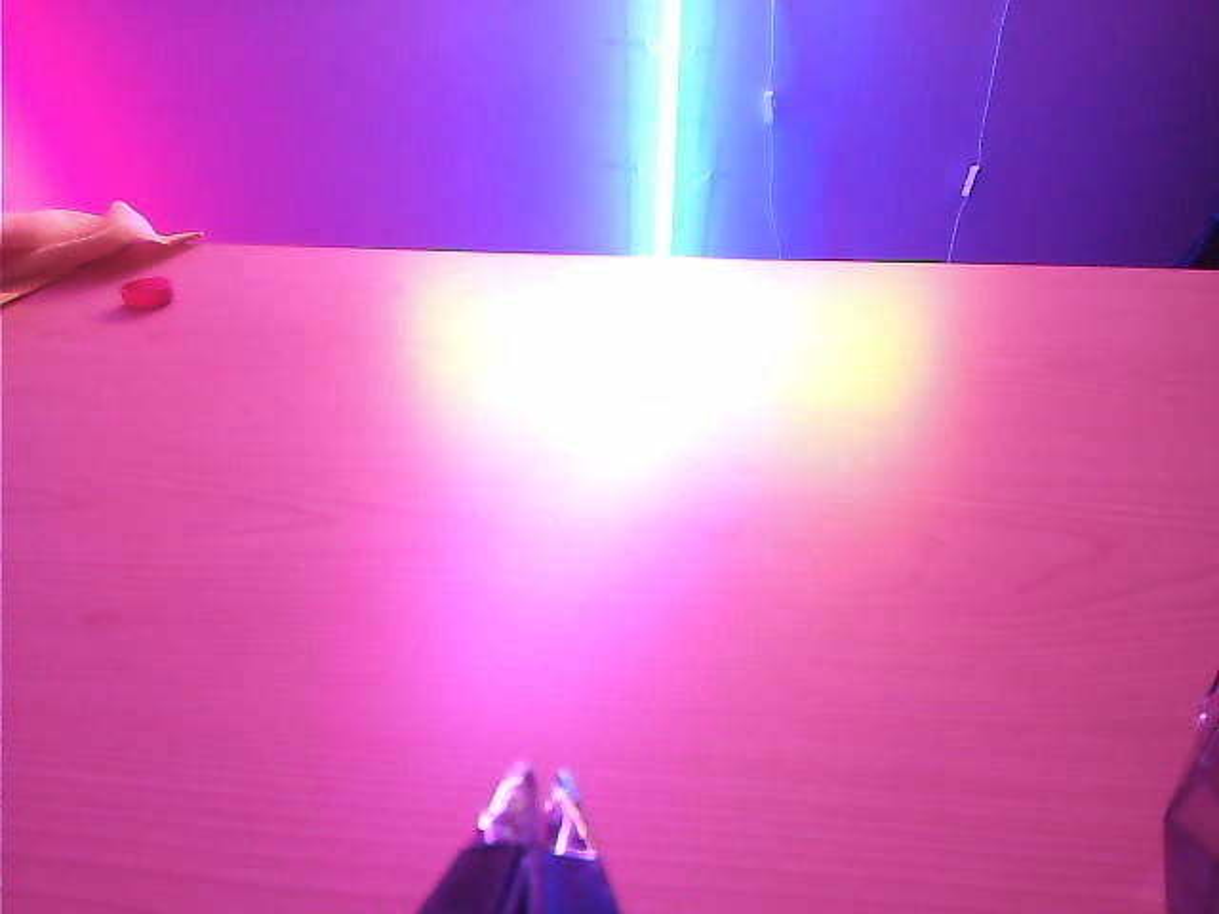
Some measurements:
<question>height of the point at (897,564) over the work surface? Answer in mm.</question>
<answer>0 millimetres.</answer>
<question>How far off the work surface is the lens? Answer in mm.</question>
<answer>222 millimetres.</answer>
